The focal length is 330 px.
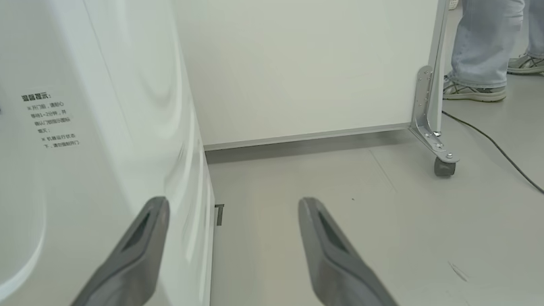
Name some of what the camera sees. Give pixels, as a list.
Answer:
- dark cable [532,182]

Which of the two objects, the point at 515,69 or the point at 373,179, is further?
the point at 515,69

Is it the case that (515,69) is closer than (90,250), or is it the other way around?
(90,250)

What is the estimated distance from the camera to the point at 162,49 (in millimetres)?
464

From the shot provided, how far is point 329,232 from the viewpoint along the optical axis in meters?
0.09

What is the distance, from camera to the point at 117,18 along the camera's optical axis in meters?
0.29

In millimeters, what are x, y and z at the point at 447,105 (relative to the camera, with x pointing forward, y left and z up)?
(1189, -568, 151)

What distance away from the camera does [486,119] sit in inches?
43.15

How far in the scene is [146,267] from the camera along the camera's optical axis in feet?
0.25

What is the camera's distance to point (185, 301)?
1.325 feet

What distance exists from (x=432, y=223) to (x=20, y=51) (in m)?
0.76

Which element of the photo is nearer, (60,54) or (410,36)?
(60,54)

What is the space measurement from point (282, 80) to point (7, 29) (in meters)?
0.70

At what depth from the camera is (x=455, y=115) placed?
113.0cm

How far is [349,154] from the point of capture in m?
0.98

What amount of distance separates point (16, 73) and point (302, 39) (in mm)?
678

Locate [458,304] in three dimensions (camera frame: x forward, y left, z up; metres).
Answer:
(0.573, -0.304, -0.249)

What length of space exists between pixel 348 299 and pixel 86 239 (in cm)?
28.7
